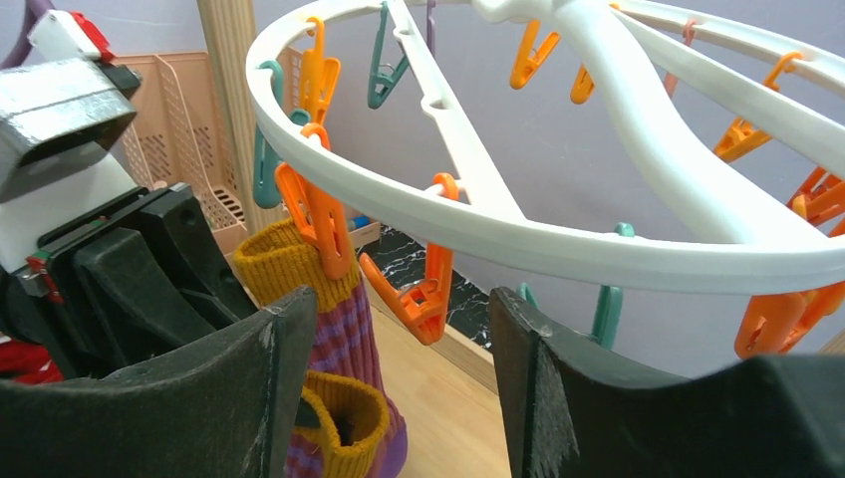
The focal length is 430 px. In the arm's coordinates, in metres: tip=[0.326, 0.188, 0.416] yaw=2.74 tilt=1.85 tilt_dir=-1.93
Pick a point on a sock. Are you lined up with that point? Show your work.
Sock: pixel (277, 261)
Where the gripper would land, going straight down: (400, 294)
Error right in the image ≈ -0.054 m
Error up in the image ≈ 0.045 m
Image right, in the arm's axes = (cos(yaw), sin(yaw)) = (cos(2.74), sin(2.74)) = (-0.920, 0.391)
Image up, in the arm's axes = (-sin(yaw), cos(yaw)) = (-0.391, -0.920)
Move = error right × image right + error up × image up = -0.054 × (-0.920, 0.391) + 0.045 × (-0.391, -0.920) = (0.032, -0.063) m
Goal = tip + move = (0.326, 0.188) + (0.032, -0.063) = (0.358, 0.125) m
Length of the move = √(0.032² + (-0.063)²) = 0.071 m
Lined up (within 0.02 m)? 0.071 ≥ 0.02, so no
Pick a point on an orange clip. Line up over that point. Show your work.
Orange clip: pixel (418, 303)
Where the gripper would land, going straight down: (400, 294)
Error right in the image ≈ 0.008 m
Error up in the image ≈ 0.017 m (measured in the arm's xy plane; from this camera angle, the point appears below the landing spot)
Image right, in the arm's axes = (cos(yaw), sin(yaw)) = (cos(2.74), sin(2.74)) = (-0.920, 0.391)
Image up, in the arm's axes = (-sin(yaw), cos(yaw)) = (-0.391, -0.920)
Move = error right × image right + error up × image up = 0.008 × (-0.920, 0.391) + 0.017 × (-0.391, -0.920) = (-0.014, -0.013) m
Goal = tip + move = (0.326, 0.188) + (-0.014, -0.013) = (0.312, 0.175) m
Length of the move = √((-0.014)² + (-0.013)²) = 0.019 m
Lined up already (within 0.02 m)? 0.019 < 0.02, so yes
